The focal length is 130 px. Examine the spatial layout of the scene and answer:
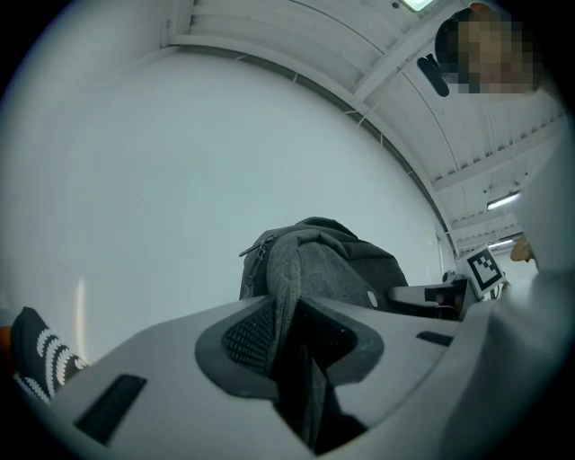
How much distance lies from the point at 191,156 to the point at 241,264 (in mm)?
433

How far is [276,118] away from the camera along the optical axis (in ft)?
2.107

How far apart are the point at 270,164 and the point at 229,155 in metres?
0.172

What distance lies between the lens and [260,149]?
1.767 feet

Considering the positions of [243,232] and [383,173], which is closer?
[243,232]

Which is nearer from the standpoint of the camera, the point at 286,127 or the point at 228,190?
the point at 228,190

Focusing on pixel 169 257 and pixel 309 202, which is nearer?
pixel 169 257

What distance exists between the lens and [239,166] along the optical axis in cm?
47.8

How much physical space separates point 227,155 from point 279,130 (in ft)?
1.113

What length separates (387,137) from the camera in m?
1.264

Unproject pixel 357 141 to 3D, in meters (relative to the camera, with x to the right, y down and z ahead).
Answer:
(0.610, -0.772, 0.992)

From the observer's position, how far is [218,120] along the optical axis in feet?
1.600

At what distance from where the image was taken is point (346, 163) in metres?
0.798

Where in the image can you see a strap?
(291, 296)

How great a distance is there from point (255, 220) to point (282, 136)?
1.592 feet

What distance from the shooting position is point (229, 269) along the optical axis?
384 millimetres

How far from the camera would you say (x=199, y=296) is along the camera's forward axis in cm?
32.9

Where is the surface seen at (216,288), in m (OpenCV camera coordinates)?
(-0.208, 0.174, 0.353)
